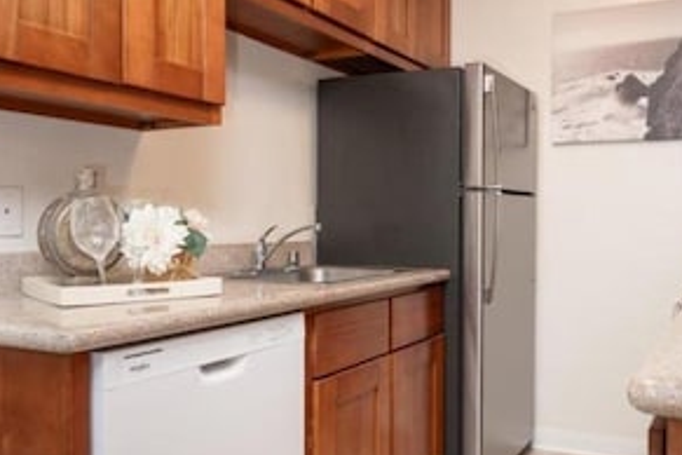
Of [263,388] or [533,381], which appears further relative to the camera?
[533,381]

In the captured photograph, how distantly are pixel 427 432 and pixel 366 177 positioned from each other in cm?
102

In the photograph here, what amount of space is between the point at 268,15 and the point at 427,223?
0.93 metres

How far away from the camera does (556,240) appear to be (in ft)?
9.78

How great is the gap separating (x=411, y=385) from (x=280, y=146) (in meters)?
1.07

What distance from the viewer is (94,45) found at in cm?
160

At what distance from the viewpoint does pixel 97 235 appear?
1.69 metres

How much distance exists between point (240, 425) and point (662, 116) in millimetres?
2167

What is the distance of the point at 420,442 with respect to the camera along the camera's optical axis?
7.87 feet

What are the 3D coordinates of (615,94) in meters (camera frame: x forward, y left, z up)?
(2.81, -1.22, 0.59)

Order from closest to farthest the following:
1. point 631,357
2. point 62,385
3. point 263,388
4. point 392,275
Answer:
point 62,385, point 263,388, point 392,275, point 631,357

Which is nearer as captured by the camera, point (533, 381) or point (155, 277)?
point (155, 277)

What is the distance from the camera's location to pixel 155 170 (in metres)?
2.20

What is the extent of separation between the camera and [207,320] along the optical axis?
1462mm

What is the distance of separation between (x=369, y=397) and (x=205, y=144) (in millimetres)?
1019

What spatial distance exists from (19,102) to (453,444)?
1.81m

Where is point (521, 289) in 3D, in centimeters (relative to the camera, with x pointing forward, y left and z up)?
(284, -80, -27)

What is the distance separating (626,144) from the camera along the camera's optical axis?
2.79 meters

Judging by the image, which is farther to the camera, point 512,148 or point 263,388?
point 512,148

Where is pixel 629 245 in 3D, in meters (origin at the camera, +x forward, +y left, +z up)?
(2.80, -1.28, -0.08)

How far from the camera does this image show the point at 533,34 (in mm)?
3018

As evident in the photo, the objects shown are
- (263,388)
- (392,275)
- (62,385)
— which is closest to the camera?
(62,385)

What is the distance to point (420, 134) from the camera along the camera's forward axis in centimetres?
255
